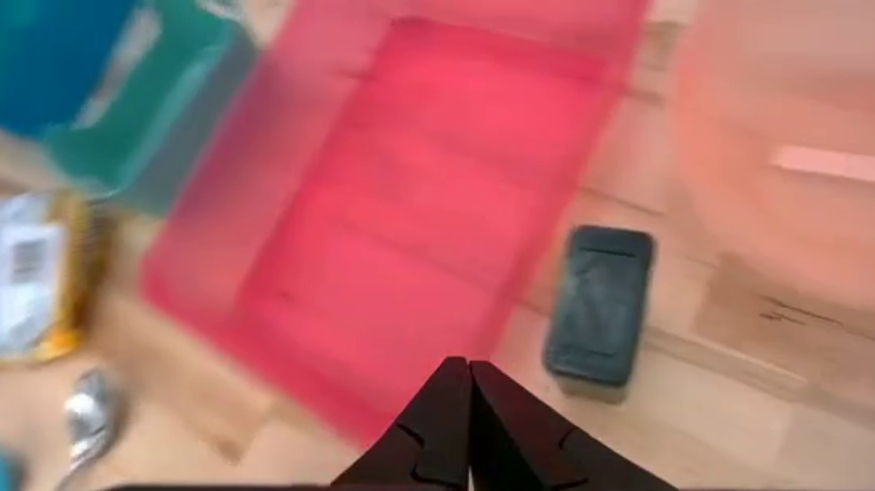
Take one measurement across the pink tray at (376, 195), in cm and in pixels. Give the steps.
Actual span ≈ 19.9 cm
Edge pixels: (248, 81), (544, 244)
Span in pixels = √((544 − 248)² + (244 − 81)²) = 338 px
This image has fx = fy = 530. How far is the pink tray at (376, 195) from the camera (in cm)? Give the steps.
Distance from the camera = focal length × actual span ÷ span in pixels = 530 × 19.9 ÷ 338 = 31.2 cm
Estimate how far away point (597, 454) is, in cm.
6.6
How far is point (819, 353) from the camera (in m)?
0.230
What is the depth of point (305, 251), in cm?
33.2
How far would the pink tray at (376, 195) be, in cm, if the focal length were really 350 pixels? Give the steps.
Distance from the camera = focal length × actual span ÷ span in pixels = 350 × 19.9 ÷ 338 = 20.6 cm
